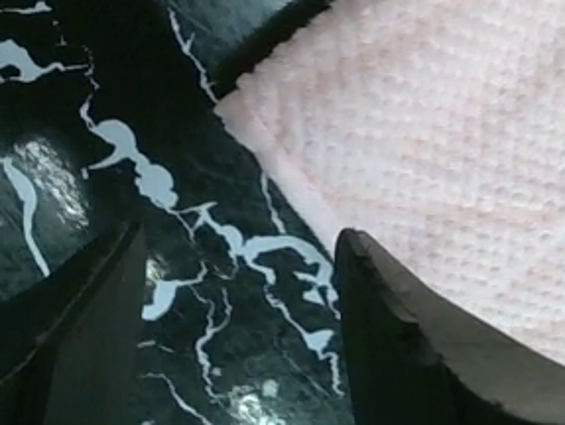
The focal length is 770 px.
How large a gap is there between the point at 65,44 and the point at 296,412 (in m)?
0.131

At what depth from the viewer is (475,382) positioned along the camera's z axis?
0.251 feet

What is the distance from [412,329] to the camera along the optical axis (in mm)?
93

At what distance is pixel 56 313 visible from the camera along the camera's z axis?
95mm

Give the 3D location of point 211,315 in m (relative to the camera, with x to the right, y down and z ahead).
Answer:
(-0.019, 0.028, 0.211)

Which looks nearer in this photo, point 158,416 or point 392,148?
point 392,148

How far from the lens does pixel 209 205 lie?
7.65 inches

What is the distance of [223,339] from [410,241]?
0.191 ft

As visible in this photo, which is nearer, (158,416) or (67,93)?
(67,93)

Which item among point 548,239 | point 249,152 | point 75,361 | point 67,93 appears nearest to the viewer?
point 75,361

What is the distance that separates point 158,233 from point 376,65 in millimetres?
68

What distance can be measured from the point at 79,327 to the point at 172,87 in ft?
0.310

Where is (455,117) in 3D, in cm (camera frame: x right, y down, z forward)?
(4.2, -2.4, 19.0)

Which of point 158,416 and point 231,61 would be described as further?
point 158,416

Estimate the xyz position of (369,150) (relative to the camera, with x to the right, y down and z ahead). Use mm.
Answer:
(21, -15, 185)

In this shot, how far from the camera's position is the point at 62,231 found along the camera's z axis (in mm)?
187

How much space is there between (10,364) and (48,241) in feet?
0.370

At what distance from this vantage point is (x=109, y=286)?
0.109 m

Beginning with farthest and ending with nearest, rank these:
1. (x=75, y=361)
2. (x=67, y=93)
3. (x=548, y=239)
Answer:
(x=548, y=239)
(x=67, y=93)
(x=75, y=361)

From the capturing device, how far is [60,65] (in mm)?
167

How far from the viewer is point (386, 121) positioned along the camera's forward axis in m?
0.183

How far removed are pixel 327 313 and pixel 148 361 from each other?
52 millimetres

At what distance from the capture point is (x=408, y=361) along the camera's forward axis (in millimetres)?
84
